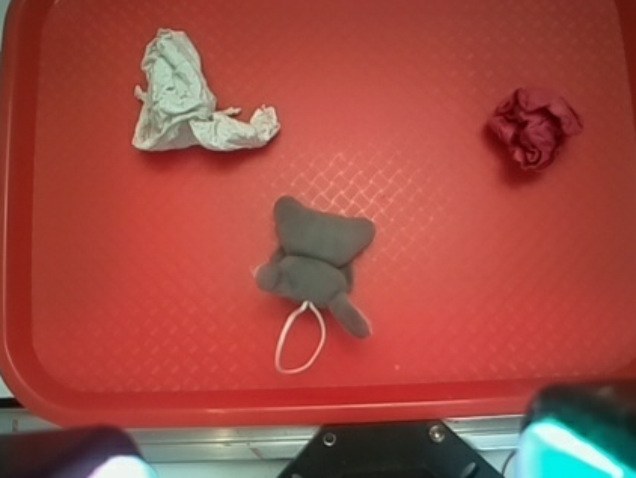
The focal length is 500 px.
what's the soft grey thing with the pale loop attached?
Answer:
a small plush toy
Checking: how far is pixel column 484, row 477 from my camera right now, in centimetres?
Answer:
24.9
In the actual world, the red tray at column 341, row 382 is how far from pixel column 64, row 18, in centimetres?
Answer:
28.7
Give me the depth of the white paper at column 192, row 101. Give it in centimetres.
Answer:
26.5
How far apart, point to point, are pixel column 312, row 460 and the white paper at column 192, row 101, in centimetres?
Answer:
20.1
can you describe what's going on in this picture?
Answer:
a red tray with a textured surface is seen from above, holding a crumpled whitish piece of paper, a crumpled dark red wad and a small grey plush toy with a loop of string. parts of the gripper show along the bottom edge, with a bright teal glow in the right corner.
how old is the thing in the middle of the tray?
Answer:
i can't tell its age from a photo.
